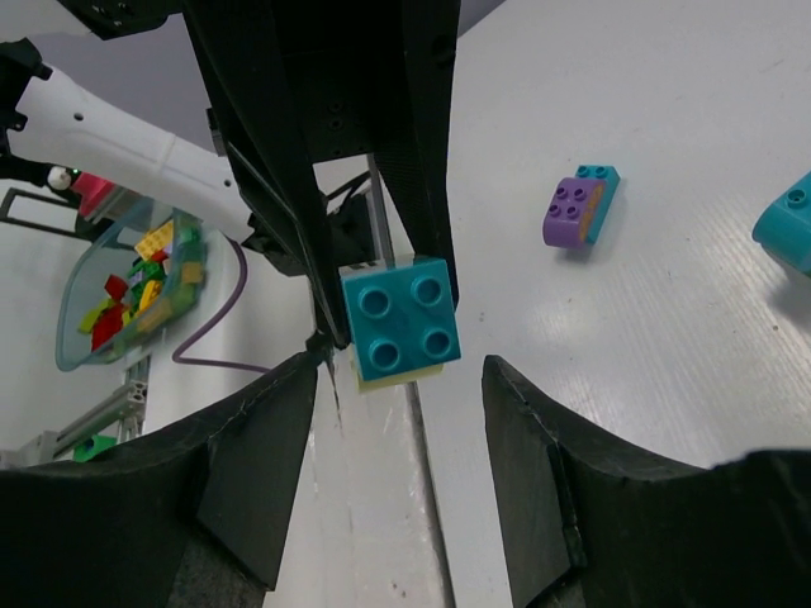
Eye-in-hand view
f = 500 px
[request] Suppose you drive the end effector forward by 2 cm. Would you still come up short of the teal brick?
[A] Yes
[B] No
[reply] B
